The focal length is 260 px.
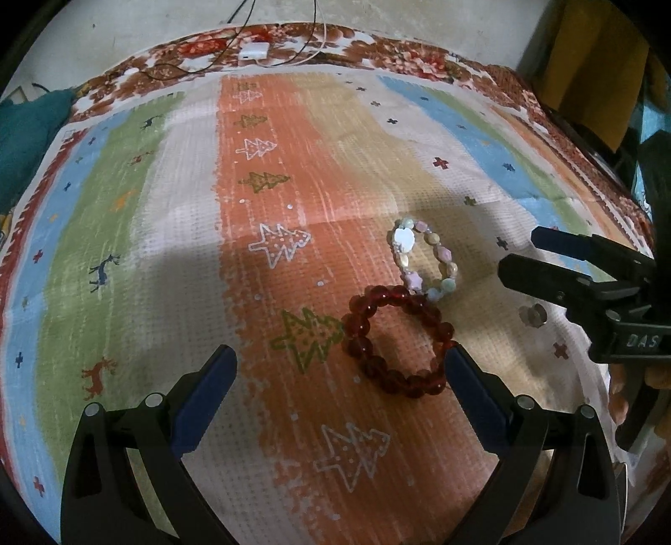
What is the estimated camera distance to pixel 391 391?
129 mm

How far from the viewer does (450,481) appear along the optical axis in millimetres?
102

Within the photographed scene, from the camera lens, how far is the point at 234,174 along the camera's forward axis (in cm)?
20.1

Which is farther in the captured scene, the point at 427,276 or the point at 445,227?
the point at 445,227

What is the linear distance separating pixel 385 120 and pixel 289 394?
13.32 inches

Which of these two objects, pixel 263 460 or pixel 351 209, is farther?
pixel 351 209

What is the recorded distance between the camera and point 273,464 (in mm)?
99

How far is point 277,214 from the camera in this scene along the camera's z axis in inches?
7.17

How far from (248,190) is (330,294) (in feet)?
0.366

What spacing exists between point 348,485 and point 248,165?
0.824 ft

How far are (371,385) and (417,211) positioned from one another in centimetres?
14.8

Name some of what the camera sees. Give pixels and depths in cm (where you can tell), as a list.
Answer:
- floral sheet [399, 55]
- striped cloth [176, 218]: 16.6 cm
- pastel bracelet [425, 260]
- red bead bracelet [396, 338]
- small silver stud [533, 315]: 17.2 cm
- white charger [254, 51]

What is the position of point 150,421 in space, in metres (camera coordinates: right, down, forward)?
(-0.056, 0.043, 0.052)

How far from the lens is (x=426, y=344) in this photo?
14.8 centimetres

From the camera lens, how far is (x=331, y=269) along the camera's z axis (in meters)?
0.166

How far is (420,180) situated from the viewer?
23.6 cm

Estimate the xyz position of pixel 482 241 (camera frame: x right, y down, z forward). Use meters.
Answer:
(0.128, -0.032, 0.204)

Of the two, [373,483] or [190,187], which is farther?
[190,187]
